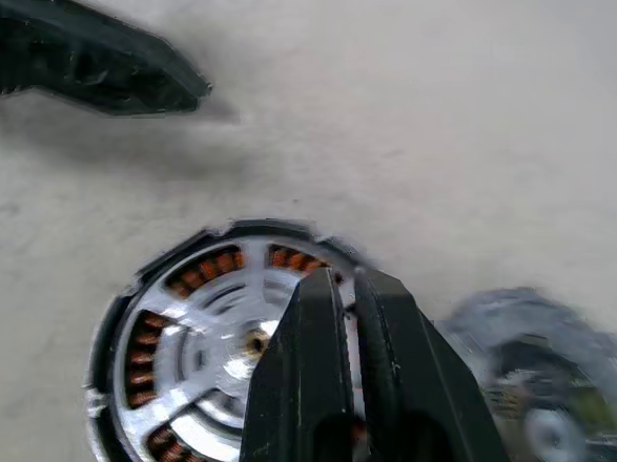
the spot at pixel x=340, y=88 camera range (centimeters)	22.3
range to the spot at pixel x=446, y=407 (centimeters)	6.0
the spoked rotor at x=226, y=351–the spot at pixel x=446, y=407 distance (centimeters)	7.7
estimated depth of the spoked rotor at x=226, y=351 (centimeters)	12.2
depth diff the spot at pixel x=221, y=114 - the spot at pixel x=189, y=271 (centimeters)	7.0
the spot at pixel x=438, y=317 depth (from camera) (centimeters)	14.0
